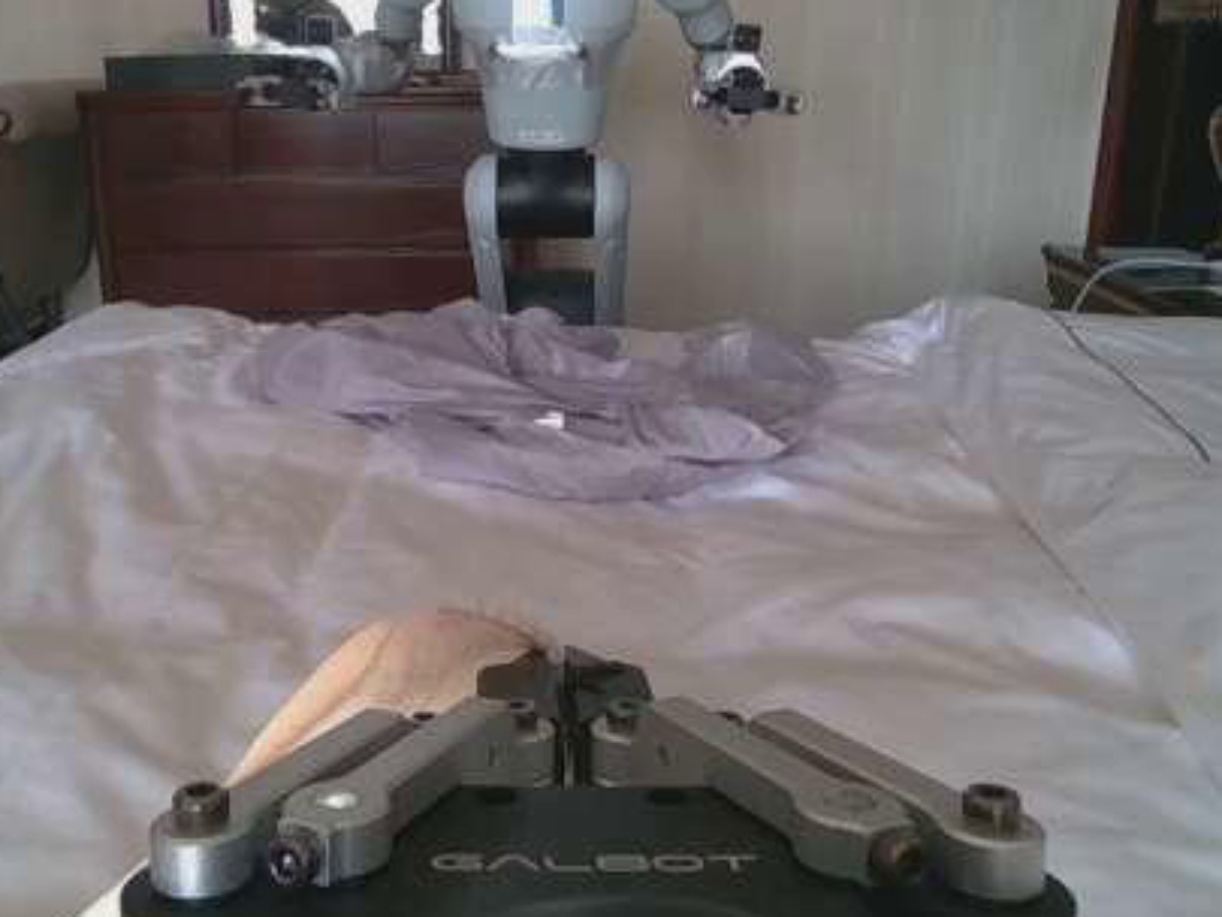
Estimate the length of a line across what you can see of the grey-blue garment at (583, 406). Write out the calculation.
True size: about 60.3 cm
Edges: (245, 377), (804, 426)
Size in the image = sqrt((804 - 245)^2 + (426 - 377)^2) = 561 px
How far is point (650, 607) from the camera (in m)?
0.80
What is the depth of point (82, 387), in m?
1.29
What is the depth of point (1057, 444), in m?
0.98
